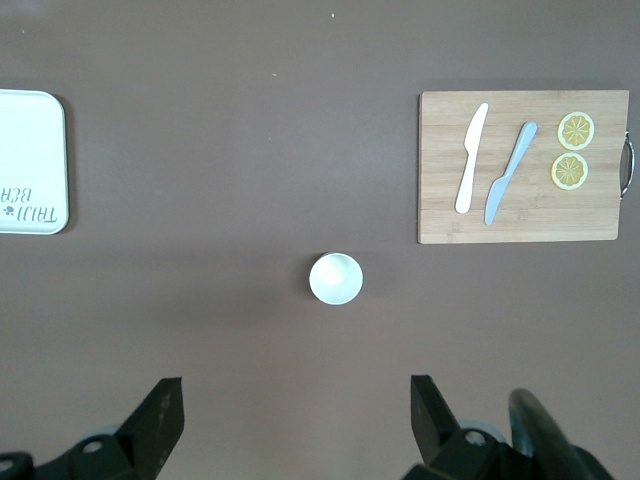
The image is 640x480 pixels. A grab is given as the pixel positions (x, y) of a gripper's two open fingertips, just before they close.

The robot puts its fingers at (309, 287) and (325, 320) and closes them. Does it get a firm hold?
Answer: No

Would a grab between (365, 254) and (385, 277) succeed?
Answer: No

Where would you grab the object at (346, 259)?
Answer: [[307, 281], [357, 257]]

